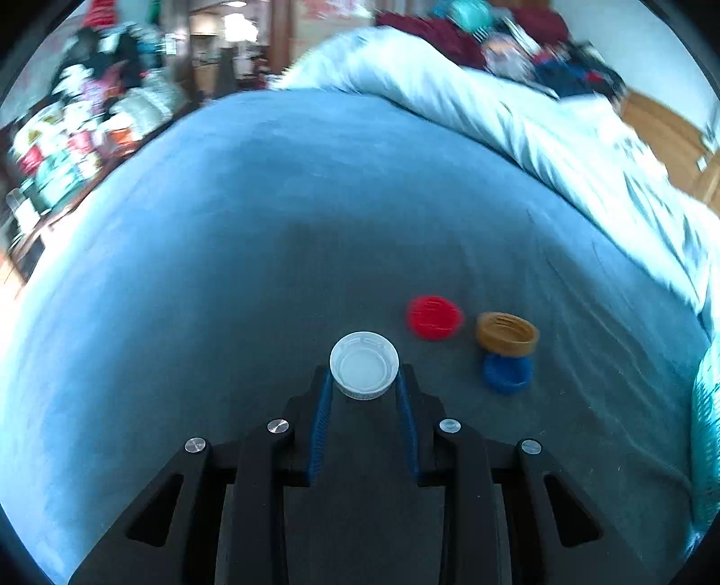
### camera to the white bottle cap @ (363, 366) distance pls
approx. 11.8 centimetres

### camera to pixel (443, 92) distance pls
approx. 44.3 centimetres

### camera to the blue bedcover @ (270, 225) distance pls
approx. 22.3 centimetres

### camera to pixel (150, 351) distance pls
approx. 13.9 centimetres

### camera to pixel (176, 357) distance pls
approx. 13.9 centimetres

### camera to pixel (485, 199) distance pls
approx. 29.7 centimetres

